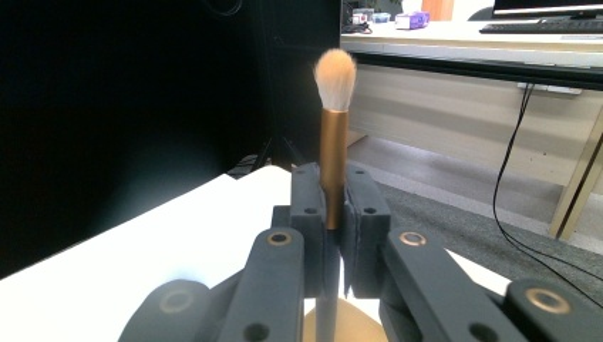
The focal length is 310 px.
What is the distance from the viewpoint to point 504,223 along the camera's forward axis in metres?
1.341

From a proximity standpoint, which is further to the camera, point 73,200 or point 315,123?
point 315,123

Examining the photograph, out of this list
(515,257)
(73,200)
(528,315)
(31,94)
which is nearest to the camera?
(528,315)

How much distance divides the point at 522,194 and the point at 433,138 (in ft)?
1.801

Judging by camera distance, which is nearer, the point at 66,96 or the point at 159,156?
the point at 66,96

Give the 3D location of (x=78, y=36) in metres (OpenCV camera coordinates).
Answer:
(-0.685, -0.412, 0.946)

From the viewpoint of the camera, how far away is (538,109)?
3.544 ft

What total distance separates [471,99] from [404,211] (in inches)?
22.52

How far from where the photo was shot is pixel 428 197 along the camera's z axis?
1.541 m

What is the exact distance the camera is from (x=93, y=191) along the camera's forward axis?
1.107 m

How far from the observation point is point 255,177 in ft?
1.887

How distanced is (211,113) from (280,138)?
34.0 cm

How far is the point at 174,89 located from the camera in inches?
47.61

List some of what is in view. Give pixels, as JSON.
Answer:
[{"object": "makeup brush", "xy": [334, 128]}]

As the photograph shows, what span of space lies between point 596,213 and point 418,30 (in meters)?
1.106

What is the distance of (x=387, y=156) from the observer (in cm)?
191.9

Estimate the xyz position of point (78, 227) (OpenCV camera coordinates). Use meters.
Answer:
(-0.809, 0.210, 1.117)

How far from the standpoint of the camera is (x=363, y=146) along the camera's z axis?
6.756 ft
